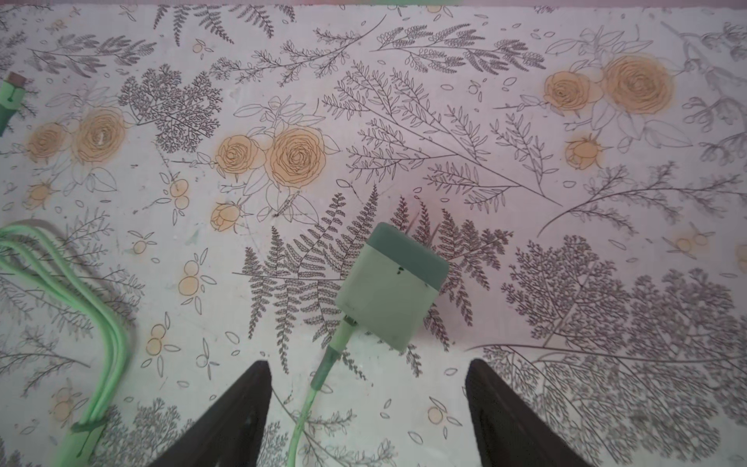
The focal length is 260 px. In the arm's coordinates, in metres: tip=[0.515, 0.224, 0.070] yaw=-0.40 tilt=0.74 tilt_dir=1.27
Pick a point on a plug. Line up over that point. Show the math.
Plug: pixel (387, 294)
Spot straight below the gripper: (374, 352)
Gap right in the image ~ 0.008 m
Gap up in the image ~ 0.028 m
Image right, in the arm's axes = (cos(yaw), sin(yaw)) = (cos(-0.40), sin(-0.40)) = (0.921, -0.389)
Image up, in the arm's axes = (-sin(yaw), cos(yaw)) = (0.389, 0.921)
Move = gap right * image right + gap up * image up = 0.008 * (0.921, -0.389) + 0.028 * (0.389, 0.921) = (0.018, 0.023) m
Goal = tip + move = (0.515, 0.224) + (0.018, 0.023) = (0.533, 0.247) m
Length of the move = sqrt(0.018**2 + 0.023**2) = 0.029 m
Already lined up (within 0.02 m)? 0.029 >= 0.02, so no
